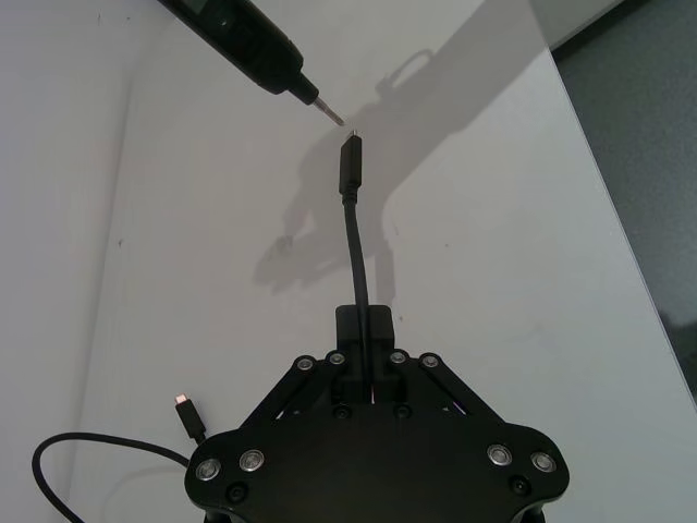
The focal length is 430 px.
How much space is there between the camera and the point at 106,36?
2.255 feet

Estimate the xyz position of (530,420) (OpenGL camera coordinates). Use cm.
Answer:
(8.3, -7.6, -19.5)

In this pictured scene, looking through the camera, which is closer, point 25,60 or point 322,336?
point 322,336

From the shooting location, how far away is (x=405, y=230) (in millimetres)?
279

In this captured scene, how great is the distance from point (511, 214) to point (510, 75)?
3.95 inches

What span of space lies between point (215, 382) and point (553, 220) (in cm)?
25.9

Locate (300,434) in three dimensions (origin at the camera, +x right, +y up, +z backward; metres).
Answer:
(-0.014, -0.050, -0.120)

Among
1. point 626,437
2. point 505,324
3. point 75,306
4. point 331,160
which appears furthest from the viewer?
point 75,306

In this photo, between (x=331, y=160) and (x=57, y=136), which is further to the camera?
(x=57, y=136)

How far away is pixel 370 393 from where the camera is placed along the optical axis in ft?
0.507

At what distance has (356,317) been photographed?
17.3cm

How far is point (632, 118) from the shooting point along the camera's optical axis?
902 millimetres

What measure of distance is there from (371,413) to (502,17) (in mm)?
290

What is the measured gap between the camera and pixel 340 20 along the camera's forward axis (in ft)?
1.383

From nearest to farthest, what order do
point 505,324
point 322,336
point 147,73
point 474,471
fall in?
1. point 474,471
2. point 505,324
3. point 322,336
4. point 147,73

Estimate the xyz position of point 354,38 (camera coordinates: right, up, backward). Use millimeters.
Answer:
(4, 200, -396)

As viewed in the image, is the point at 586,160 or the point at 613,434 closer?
the point at 613,434

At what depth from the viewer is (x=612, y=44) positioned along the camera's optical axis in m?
0.997

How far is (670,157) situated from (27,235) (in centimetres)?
106.5

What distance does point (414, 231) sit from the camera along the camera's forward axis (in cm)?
27.5

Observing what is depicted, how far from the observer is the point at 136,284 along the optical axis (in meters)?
0.461

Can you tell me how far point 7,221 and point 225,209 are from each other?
26.7 cm

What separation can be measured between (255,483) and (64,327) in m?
0.476
